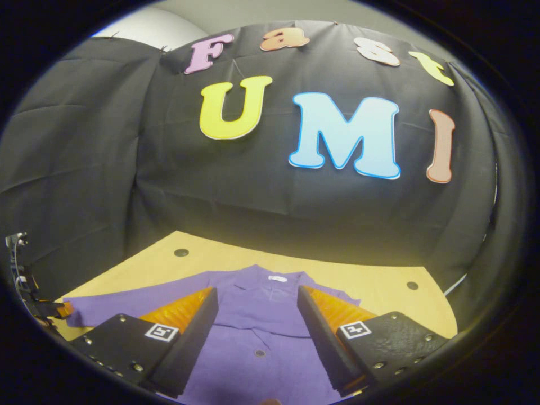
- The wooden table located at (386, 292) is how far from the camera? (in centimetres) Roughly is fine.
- 40 cm
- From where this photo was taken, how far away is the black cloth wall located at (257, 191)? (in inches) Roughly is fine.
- 24 in
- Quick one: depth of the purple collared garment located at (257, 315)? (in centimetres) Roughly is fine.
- 32 cm
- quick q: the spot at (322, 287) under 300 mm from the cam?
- no
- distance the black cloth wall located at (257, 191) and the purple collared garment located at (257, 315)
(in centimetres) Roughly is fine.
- 44 cm
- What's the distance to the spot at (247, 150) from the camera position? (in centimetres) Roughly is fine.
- 60 cm
